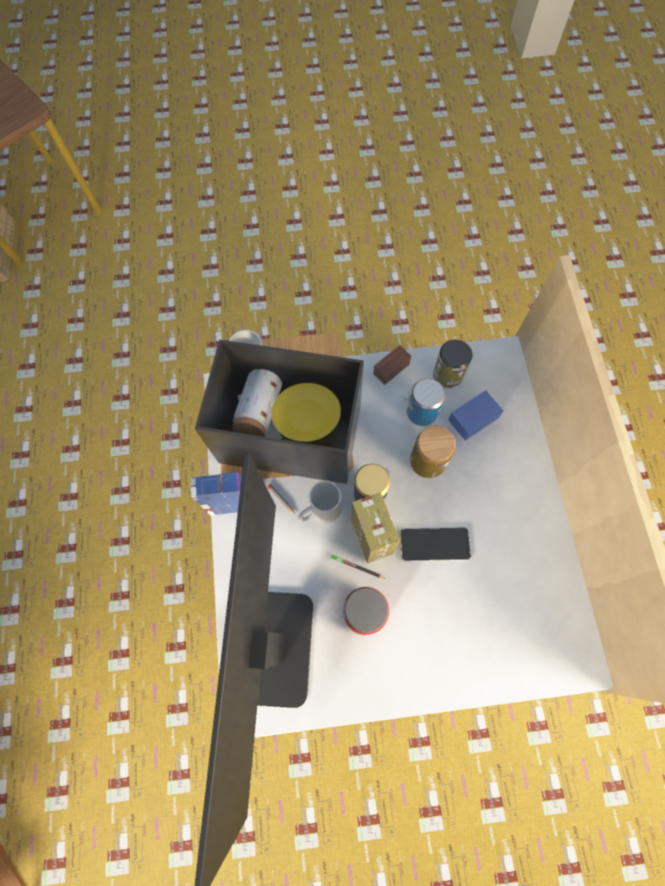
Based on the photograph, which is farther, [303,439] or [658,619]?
[303,439]

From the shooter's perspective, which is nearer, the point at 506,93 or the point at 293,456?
the point at 293,456

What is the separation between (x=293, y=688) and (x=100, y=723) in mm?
890

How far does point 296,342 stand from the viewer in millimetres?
1380

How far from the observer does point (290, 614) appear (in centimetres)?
115.2

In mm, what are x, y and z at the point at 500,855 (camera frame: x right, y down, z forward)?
(461, 1130, 1518)

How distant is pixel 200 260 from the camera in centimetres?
220.2

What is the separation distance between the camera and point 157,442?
1.946m

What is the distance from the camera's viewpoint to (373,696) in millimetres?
1106

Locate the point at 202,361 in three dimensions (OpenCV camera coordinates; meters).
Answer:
(-0.482, -0.303, 2.051)

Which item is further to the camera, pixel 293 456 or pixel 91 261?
pixel 91 261

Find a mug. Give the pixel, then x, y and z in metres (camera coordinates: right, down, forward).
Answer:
(323, 501), at (-0.020, 0.131, 1.238)

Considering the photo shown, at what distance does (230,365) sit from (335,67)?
6.745 ft

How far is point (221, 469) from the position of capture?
4.173 feet

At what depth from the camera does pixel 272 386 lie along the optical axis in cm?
117.9

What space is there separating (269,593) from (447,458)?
0.468 metres

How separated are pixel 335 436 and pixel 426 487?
239 millimetres

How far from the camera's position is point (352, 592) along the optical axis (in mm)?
1075
